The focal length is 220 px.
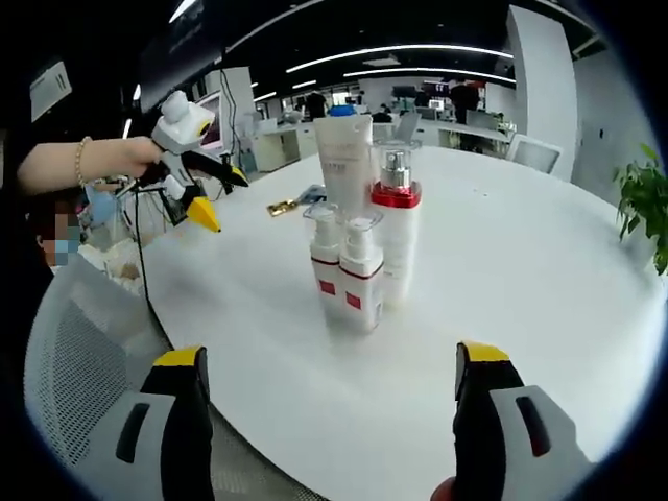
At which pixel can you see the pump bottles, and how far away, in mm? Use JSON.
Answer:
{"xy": [350, 273], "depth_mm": 163}

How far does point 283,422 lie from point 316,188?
1.687ft

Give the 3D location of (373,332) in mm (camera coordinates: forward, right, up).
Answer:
(207, 42, -80)

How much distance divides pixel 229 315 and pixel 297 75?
5713mm

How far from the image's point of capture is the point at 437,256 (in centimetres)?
28.4

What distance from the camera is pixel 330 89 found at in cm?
433.2

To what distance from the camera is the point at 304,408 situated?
152 mm

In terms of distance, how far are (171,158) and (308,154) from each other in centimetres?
295.1

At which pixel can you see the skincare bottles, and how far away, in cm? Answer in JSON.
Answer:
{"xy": [360, 255], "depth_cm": 15.3}

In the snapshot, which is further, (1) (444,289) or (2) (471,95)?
(2) (471,95)

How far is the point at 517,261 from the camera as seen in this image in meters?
0.244

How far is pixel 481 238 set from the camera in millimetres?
300

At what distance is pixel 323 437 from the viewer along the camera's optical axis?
0.129 metres

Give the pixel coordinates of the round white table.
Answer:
[544,261]

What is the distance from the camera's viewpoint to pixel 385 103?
4.504 metres

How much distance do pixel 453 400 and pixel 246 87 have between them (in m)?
4.918

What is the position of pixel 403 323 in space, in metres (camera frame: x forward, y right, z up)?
(0.211, 0.075, -0.074)

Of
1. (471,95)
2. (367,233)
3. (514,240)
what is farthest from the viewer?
(471,95)

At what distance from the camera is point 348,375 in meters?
0.175

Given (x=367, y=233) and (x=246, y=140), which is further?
(x=246, y=140)
